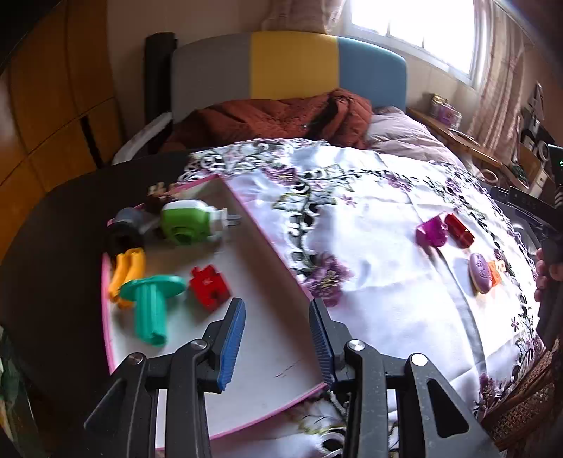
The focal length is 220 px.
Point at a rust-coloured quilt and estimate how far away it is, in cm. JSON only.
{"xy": [281, 116], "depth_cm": 64.8}
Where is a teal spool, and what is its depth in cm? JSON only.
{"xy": [151, 310], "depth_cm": 16.2}
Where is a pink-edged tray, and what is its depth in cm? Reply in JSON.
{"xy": [267, 356], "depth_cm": 17.1}
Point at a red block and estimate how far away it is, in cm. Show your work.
Position in the image: (210, 286)
Opposite edges: (194, 296), (223, 276)
Span in the image = √((223 − 194)² + (296 − 276)²) = 35 px
Actual span ≈ 3.4 cm
Distance = focal length × actual span / span in the image = 220 × 3.4 / 35 = 21.4 cm
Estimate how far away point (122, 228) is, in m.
0.215
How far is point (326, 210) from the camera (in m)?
0.289
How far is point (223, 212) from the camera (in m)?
0.235
